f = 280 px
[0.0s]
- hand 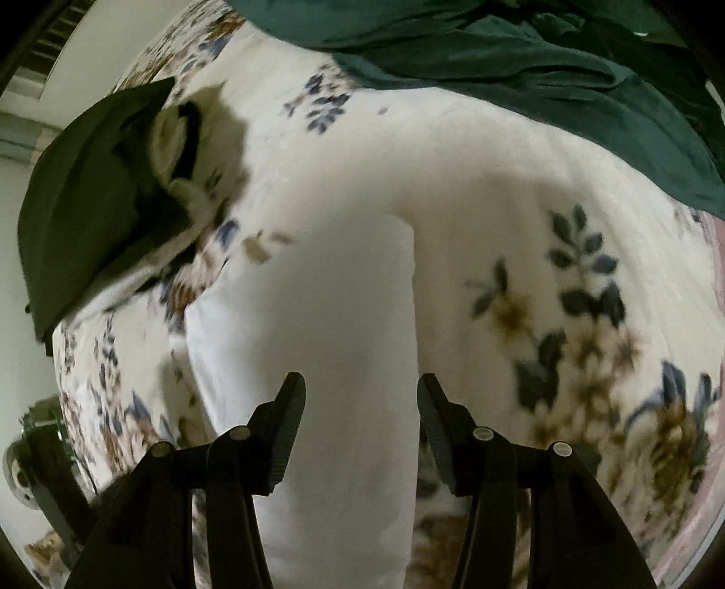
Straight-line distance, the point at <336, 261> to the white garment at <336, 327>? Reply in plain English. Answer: The estimated distance from the white garment at <336, 327> to the point at <336, 261> is 4.6cm.
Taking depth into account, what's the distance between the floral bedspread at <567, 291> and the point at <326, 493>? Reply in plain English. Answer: A string stretched from the floral bedspread at <567, 291> to the point at <326, 493> would measure 23.6cm.
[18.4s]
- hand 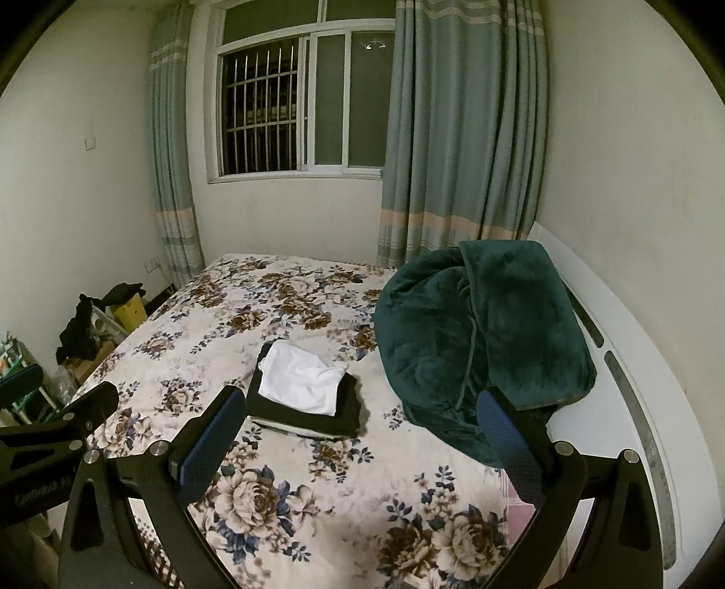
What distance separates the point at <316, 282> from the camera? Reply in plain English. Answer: Relative to the camera, the point at <316, 282> sits at a depth of 155.6cm.
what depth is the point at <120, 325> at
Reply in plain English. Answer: The point at <120, 325> has a depth from the camera of 157.7cm.
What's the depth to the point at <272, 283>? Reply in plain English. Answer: The range from the camera to the point at <272, 283> is 153.4cm.
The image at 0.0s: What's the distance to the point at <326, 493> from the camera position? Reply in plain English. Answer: The point at <326, 493> has a depth from the camera of 19.2cm.
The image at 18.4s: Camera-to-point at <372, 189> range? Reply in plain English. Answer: Seen from the camera, the point at <372, 189> lies at a depth of 170.4cm.
